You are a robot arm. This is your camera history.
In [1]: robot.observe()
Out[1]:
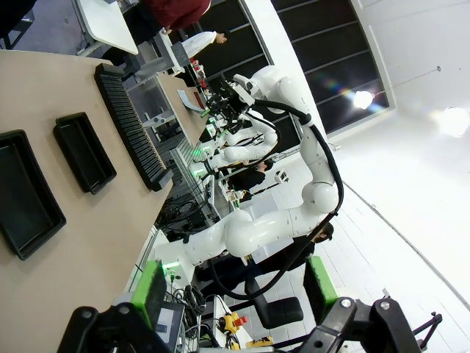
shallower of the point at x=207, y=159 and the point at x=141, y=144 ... the point at x=141, y=144
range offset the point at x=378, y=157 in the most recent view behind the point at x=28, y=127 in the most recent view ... 3.37m
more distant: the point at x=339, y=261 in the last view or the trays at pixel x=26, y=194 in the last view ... the point at x=339, y=261 in the last view
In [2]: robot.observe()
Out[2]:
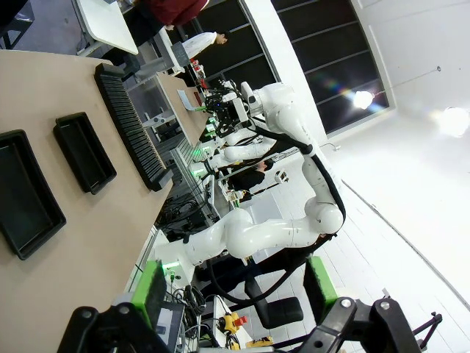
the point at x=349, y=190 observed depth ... 3.51m
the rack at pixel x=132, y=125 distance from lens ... 0.90m
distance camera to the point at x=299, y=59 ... 4.51m
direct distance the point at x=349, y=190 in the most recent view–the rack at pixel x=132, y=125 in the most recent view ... 3.29m
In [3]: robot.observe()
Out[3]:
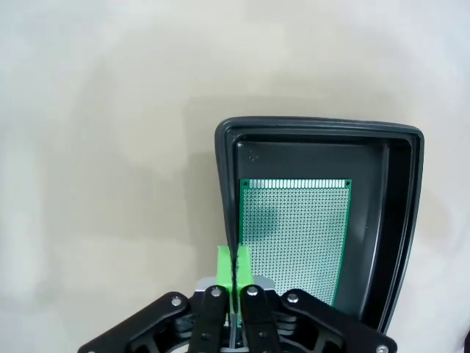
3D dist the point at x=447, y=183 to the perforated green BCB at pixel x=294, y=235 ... 0.16m
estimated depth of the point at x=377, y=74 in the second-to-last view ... 4.51m
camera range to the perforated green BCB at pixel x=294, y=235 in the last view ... 0.17m
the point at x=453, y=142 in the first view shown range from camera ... 2.99m
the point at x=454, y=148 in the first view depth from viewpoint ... 2.89m
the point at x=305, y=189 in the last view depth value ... 0.16m
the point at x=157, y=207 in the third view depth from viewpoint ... 0.17m
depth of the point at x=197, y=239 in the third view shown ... 0.18m
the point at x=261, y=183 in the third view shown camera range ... 0.16m
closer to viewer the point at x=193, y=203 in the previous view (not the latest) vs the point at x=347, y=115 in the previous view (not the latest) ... the point at x=193, y=203 in the previous view (not the latest)
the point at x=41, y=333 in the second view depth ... 0.27m
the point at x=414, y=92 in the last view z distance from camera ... 0.17m
